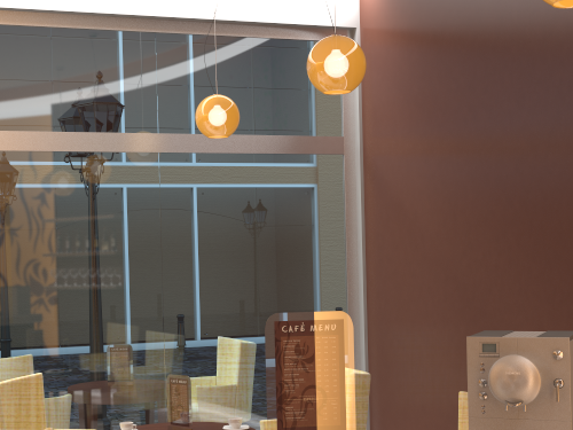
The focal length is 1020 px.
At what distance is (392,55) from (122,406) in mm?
3315

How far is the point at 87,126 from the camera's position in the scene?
293 inches

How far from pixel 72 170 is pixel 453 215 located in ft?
8.97

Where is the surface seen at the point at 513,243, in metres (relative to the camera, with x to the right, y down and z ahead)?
(1.39, 0.18, 6.32)

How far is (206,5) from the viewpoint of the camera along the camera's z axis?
7.77 m

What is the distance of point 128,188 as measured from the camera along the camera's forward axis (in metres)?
7.54

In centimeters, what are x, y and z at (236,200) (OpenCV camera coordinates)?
(-39, -11, 787)

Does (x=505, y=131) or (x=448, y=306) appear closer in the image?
(x=505, y=131)

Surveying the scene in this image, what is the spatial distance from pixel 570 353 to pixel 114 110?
5330 millimetres

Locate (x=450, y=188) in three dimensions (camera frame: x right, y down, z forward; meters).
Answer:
(1.11, -0.17, 7.03)

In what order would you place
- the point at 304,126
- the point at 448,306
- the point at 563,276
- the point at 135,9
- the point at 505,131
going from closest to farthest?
1. the point at 563,276
2. the point at 505,131
3. the point at 448,306
4. the point at 135,9
5. the point at 304,126

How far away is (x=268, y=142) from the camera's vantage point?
26.2 ft

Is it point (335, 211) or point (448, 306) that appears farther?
point (335, 211)

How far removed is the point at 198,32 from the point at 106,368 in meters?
2.64

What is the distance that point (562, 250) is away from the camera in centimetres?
584

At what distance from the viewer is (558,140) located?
5.88 meters

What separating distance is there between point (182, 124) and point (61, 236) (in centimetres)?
127

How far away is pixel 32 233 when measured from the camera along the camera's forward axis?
724 cm

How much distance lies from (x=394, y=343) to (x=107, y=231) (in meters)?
2.33

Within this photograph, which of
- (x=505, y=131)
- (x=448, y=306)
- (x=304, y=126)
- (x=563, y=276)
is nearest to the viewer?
(x=563, y=276)

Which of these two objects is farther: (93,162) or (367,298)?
(367,298)

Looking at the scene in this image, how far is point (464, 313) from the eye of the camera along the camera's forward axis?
6867mm

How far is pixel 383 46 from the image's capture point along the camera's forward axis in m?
7.92
